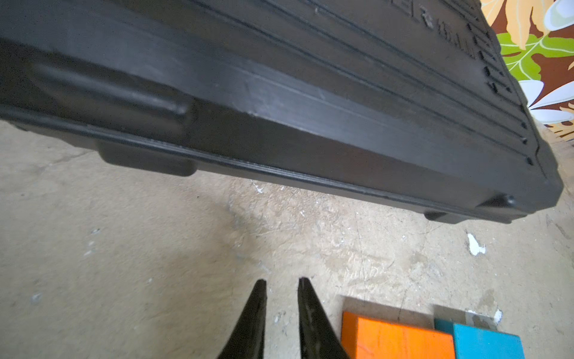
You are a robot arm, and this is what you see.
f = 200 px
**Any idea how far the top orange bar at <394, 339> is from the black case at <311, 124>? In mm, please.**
140 mm

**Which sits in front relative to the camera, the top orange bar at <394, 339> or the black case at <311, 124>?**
The black case is nearer.

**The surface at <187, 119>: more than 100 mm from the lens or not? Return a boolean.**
false

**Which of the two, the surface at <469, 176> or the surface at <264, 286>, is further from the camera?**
Probably the surface at <469, 176>.

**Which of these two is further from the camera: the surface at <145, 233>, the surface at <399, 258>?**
That would be the surface at <399, 258>.

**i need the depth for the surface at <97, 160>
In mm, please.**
Roughly 107 mm from the viewpoint.

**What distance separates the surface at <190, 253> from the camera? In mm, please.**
I'd say 111 mm.

